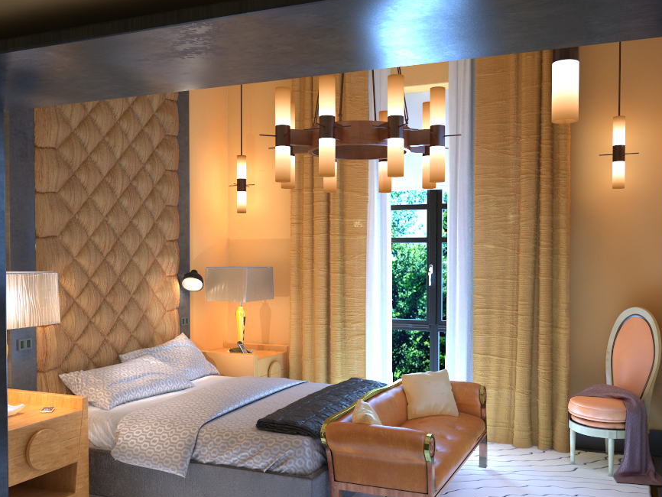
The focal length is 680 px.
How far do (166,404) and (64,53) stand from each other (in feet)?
9.14

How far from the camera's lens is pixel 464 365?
18.2 ft

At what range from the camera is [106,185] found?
5.00 m

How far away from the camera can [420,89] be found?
602cm

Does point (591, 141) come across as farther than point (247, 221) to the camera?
No

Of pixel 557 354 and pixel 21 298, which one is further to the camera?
pixel 557 354

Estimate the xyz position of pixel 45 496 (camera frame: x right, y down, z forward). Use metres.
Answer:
(-1.61, 1.40, 3.79)

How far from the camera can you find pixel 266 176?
649 centimetres

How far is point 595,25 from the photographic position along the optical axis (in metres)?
1.75

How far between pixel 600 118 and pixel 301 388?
311 centimetres

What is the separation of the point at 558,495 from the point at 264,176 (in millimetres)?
3811

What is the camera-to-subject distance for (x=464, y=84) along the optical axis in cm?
561

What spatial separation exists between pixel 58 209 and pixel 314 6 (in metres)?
3.43

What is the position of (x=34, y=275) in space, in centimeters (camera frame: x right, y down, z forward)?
(-164, 15, 375)

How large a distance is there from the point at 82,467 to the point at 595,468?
11.4 feet

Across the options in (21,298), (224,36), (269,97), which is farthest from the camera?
(269,97)

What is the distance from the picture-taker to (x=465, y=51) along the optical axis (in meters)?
1.97

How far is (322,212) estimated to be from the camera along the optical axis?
6.01m

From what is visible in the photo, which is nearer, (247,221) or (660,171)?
(660,171)

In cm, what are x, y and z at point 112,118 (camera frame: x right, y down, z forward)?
(-161, -95, 506)

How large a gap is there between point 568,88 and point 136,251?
3.85 metres

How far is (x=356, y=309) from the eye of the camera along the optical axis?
5.95 meters

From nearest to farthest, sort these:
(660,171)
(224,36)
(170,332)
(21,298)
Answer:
1. (224,36)
2. (21,298)
3. (660,171)
4. (170,332)
